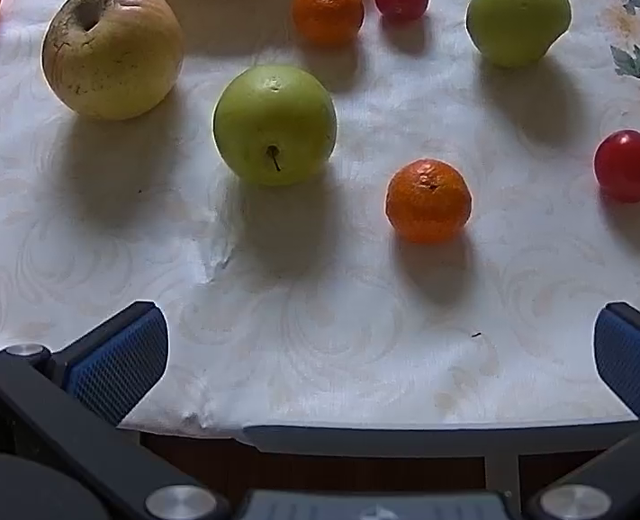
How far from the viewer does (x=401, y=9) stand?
1.097ft

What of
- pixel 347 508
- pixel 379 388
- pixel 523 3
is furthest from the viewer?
pixel 523 3

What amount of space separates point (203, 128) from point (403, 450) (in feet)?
0.597

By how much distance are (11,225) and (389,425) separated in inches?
7.97

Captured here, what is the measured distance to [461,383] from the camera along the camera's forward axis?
10.18 inches

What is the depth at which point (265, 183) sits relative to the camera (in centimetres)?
29.4

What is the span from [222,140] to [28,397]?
0.215 metres

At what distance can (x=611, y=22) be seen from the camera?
338mm

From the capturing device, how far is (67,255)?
0.972ft

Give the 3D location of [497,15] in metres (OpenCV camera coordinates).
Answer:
(0.084, -0.116, 0.298)

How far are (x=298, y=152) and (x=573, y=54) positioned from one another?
6.53 inches

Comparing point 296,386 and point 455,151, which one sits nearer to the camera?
point 296,386

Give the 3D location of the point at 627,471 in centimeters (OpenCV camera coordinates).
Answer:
(3.2, 2.4, 6.4)

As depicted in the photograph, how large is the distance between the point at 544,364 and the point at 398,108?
0.143 metres

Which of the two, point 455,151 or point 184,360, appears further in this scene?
point 455,151

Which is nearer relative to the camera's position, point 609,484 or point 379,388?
point 609,484

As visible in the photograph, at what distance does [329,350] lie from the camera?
26.9cm

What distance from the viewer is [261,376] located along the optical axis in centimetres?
26.6

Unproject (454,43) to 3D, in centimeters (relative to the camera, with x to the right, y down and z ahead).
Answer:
(7.1, -11.4, 33.8)

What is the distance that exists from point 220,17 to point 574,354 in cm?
25.6

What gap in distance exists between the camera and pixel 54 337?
0.913ft

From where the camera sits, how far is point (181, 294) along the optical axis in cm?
28.4

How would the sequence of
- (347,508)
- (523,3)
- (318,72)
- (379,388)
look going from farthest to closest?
(318,72) > (523,3) > (379,388) > (347,508)
